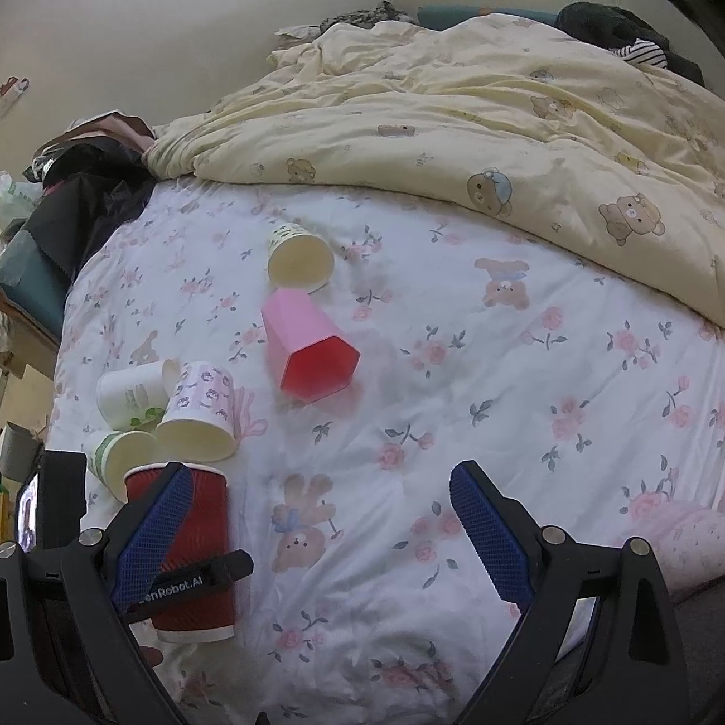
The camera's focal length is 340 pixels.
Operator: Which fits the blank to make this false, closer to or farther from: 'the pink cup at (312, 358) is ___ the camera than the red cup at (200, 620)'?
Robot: Closer to
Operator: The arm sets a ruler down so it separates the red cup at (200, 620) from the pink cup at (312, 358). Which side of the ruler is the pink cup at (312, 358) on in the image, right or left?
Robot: Right
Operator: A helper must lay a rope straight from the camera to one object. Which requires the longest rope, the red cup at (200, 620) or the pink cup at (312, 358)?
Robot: The pink cup
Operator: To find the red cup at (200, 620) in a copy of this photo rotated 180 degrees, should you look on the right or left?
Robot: Right
